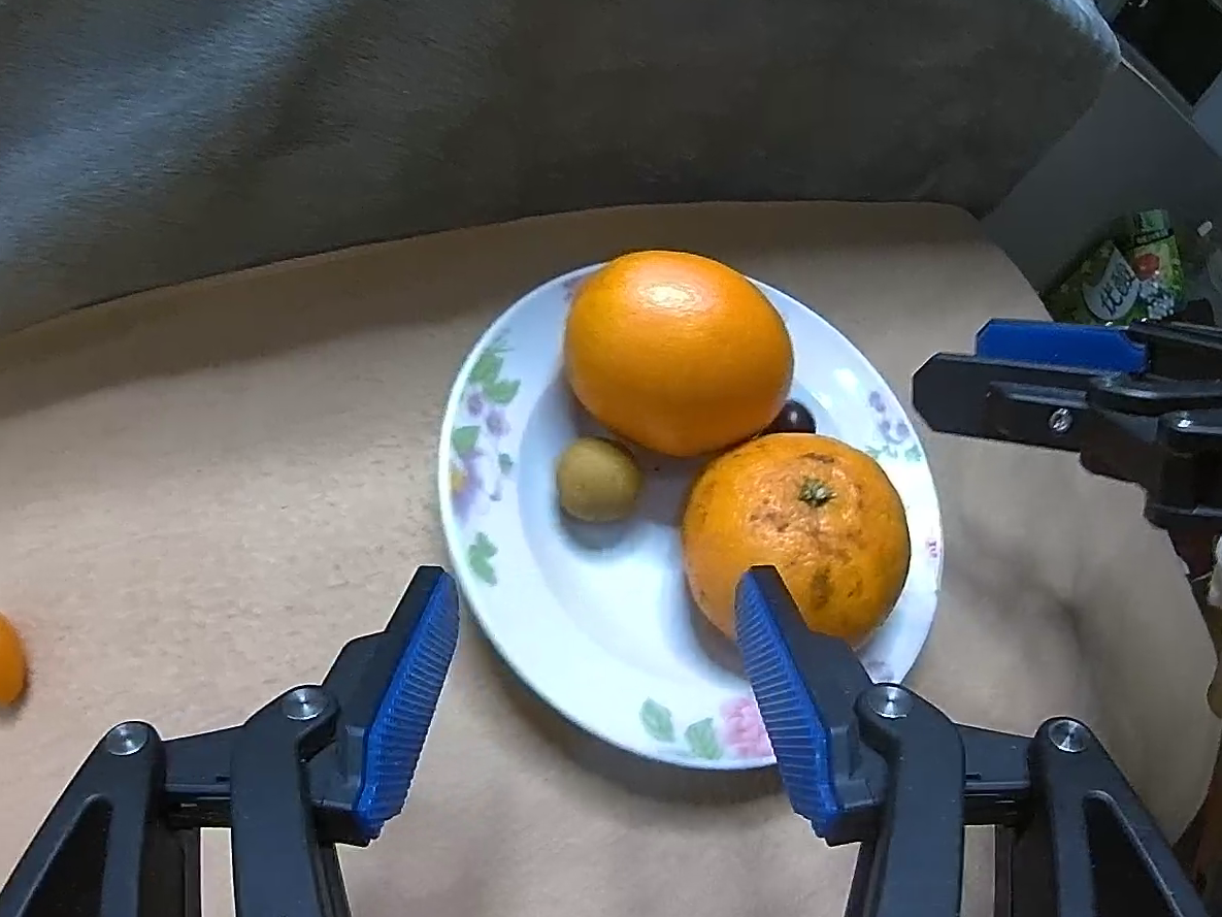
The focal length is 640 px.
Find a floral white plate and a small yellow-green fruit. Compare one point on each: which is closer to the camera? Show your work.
Floral white plate: pixel (590, 659), depth ≈ 16.3 cm
Small yellow-green fruit: pixel (598, 478), depth ≈ 18.4 cm
Comparison: 16.3 < 18.4
Answer: floral white plate
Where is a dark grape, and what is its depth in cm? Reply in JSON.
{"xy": [801, 414], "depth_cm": 20.3}
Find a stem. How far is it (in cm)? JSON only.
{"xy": [816, 493], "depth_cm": 16.1}
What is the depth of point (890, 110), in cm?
26.0
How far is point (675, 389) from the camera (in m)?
0.17
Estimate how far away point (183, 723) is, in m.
0.14
